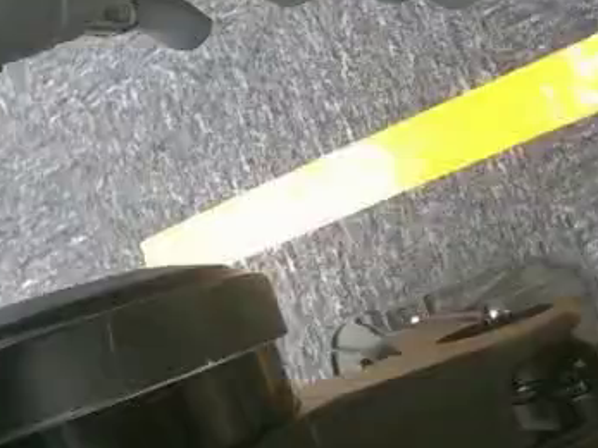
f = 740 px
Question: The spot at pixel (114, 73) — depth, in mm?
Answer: 795mm

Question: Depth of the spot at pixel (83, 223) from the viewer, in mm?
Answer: 827mm

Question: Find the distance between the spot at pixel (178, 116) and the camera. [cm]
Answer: 75.9cm

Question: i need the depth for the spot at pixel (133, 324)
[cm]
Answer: 14.1cm

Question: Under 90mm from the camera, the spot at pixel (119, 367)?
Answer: no

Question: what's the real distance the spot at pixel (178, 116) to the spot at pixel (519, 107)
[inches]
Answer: 13.5in

